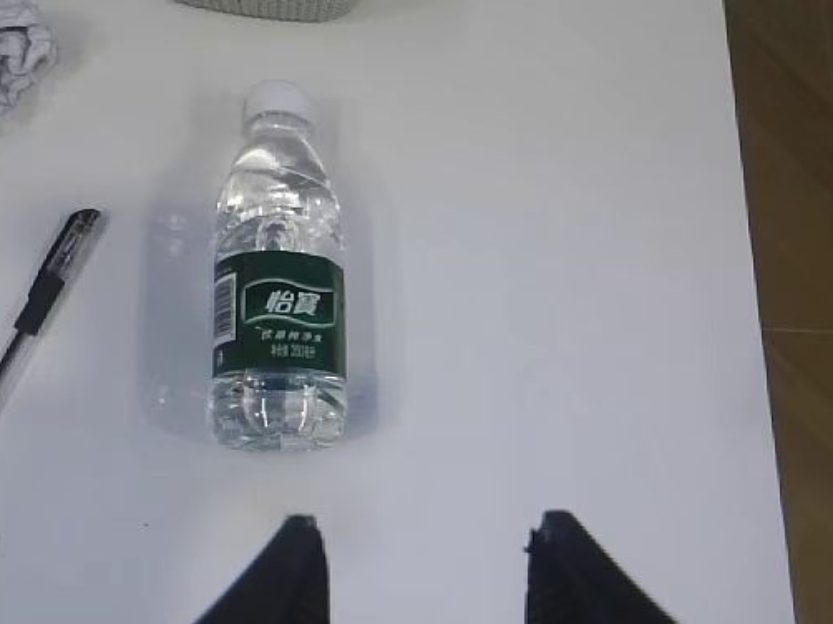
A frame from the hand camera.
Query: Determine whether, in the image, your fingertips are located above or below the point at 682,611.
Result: Above
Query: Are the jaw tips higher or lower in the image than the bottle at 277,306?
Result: Lower
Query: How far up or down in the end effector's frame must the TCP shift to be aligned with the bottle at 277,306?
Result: Down: 1.9 in
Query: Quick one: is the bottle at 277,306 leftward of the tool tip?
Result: Yes
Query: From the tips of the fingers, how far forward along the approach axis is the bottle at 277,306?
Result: About 9.3 in
